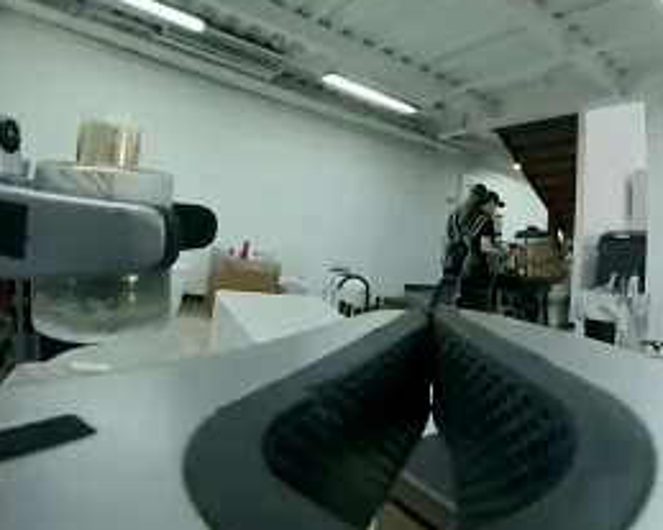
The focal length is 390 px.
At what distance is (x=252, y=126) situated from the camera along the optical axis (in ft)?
16.296

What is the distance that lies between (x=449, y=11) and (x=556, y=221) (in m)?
4.098

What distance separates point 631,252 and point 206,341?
4.197m

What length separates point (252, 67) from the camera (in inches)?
162.21

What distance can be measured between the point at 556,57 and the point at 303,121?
349.7 centimetres

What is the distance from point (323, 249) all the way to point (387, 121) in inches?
80.49

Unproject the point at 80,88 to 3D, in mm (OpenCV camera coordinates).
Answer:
(-3099, -1804, 4124)

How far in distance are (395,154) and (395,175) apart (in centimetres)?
32.3

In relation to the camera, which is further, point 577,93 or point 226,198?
point 226,198

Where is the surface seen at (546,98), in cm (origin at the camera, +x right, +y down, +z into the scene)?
(246.8, -180.4, 371.2)

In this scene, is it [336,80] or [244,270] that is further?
[244,270]

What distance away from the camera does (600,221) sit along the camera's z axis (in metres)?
3.859

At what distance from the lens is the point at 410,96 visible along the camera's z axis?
4.255 metres

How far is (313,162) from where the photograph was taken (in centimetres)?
537.3

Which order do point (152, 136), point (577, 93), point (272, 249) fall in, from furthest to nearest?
point (272, 249)
point (152, 136)
point (577, 93)

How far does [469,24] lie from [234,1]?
2.186 m

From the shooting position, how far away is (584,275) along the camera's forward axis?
12.379ft

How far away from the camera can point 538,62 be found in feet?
9.227

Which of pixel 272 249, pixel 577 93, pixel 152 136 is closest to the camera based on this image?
pixel 577 93

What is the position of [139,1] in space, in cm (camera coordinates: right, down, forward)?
(-189.0, -216.5, 291.7)

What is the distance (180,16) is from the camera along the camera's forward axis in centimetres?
306.6

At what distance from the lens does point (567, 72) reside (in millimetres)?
3242

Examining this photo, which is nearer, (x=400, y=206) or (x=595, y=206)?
(x=595, y=206)
